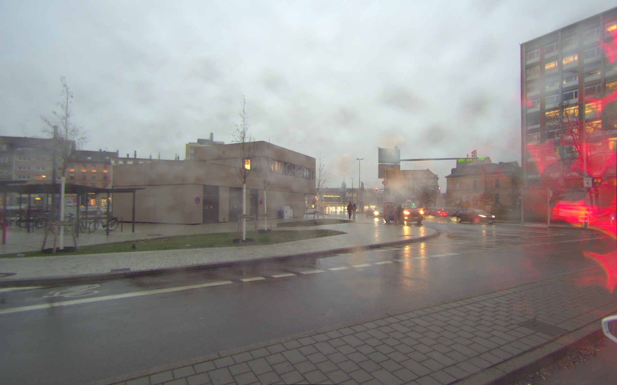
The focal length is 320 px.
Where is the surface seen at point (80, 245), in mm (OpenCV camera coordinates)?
(-9143, 1940, 12569)

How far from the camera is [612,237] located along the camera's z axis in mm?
22994

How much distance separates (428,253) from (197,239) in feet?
34.7

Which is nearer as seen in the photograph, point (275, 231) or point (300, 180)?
point (275, 231)

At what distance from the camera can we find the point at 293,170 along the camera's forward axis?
37.5 meters

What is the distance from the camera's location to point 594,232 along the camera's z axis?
2357 centimetres

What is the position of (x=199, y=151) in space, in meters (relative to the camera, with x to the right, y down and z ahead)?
(-12.12, -4.56, 34.54)

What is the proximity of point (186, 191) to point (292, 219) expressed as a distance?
9.66 m

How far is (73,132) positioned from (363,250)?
419 inches

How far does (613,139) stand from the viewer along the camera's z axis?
402 inches

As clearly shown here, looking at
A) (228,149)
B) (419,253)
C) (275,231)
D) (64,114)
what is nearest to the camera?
(419,253)

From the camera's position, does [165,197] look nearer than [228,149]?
Yes

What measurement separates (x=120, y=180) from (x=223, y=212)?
898cm

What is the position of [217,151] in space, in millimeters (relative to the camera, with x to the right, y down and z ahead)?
(-9939, -4416, 33533)

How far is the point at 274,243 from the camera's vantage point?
1139 cm

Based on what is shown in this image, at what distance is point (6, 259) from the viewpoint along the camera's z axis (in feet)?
27.9

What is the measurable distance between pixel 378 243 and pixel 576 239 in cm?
2193

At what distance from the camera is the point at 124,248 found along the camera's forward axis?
1106 centimetres

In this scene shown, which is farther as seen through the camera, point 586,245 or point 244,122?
point 586,245

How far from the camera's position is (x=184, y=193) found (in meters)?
23.0

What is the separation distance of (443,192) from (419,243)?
53.1 m

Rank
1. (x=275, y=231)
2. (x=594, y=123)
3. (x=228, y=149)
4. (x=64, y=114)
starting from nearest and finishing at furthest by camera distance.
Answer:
(x=594, y=123)
(x=64, y=114)
(x=275, y=231)
(x=228, y=149)

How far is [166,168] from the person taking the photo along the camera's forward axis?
23.9 metres
